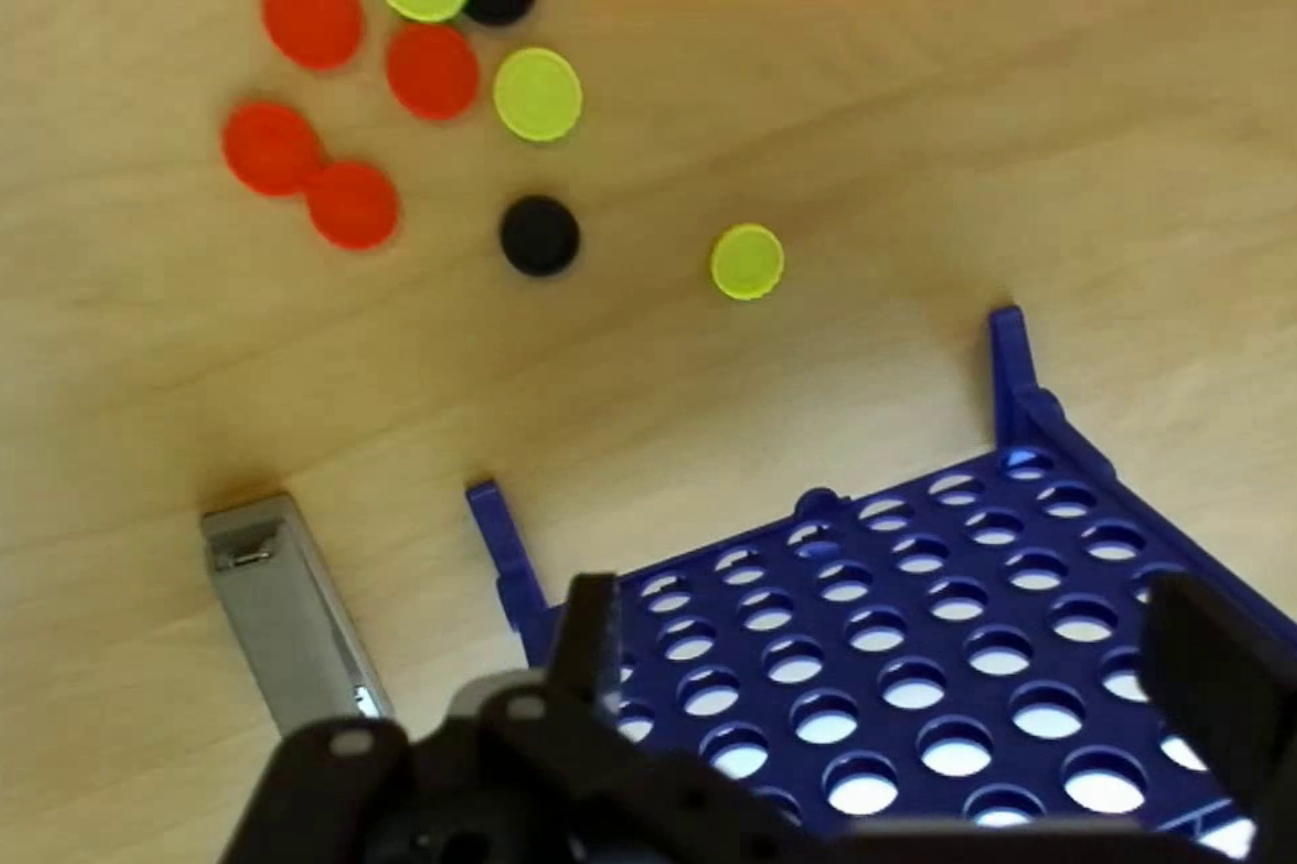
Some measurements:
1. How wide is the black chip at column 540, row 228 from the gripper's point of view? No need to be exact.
About 0.03 m.
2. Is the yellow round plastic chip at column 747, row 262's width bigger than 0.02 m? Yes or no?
Yes.
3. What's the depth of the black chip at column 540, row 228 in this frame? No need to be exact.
About 0.39 m.
